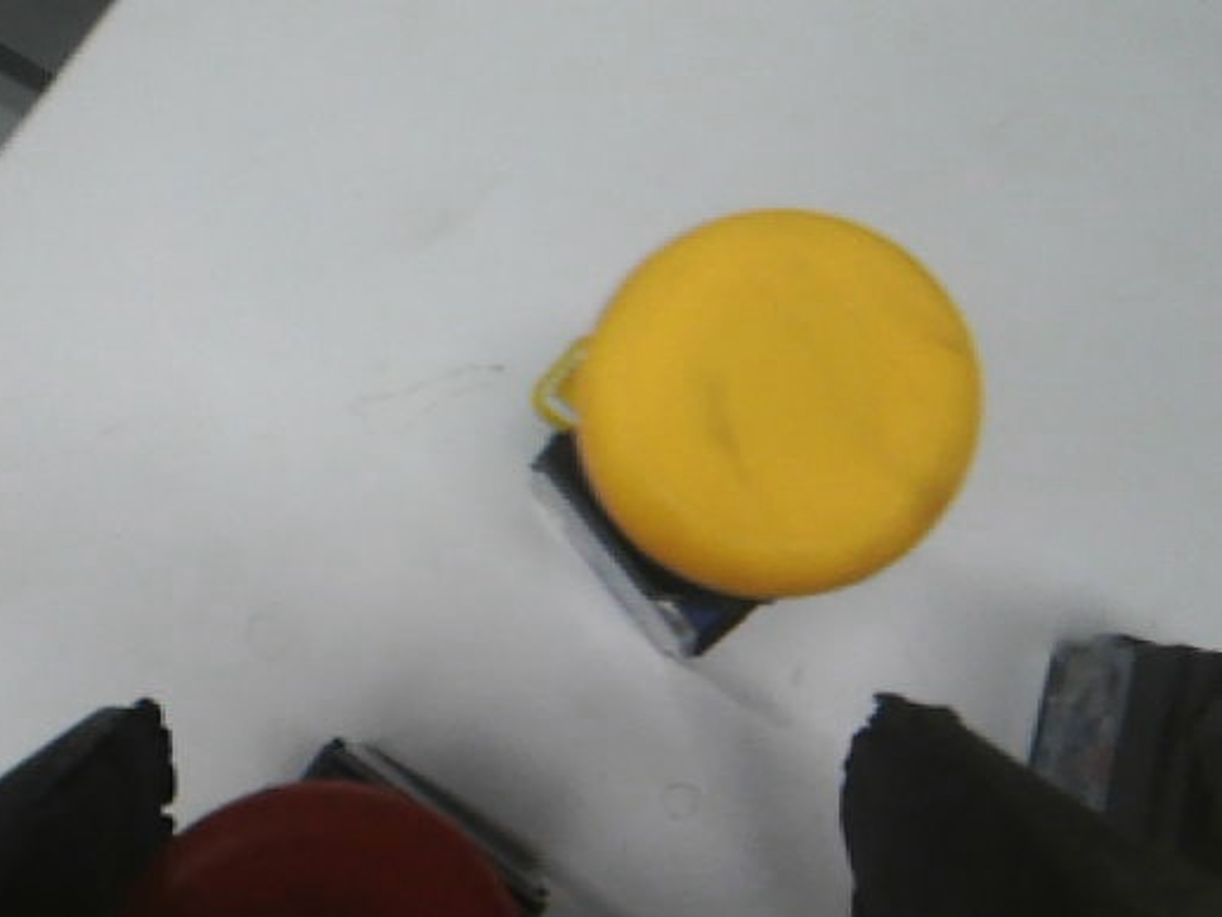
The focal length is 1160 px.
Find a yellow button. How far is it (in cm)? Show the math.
Position in the image: (774, 391)
Opposite edges: (669, 568), (886, 242)
Size in pixels = √((886 − 669)² + (568 − 242)²) = 392 px
True size ≈ 3.8 cm
Distance = focal length × true size ÷ size in pixels = 1160 × 3.8 ÷ 392 = 11.2 cm
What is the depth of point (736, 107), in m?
0.196
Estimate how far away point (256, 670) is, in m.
0.178
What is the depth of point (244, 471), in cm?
18.4
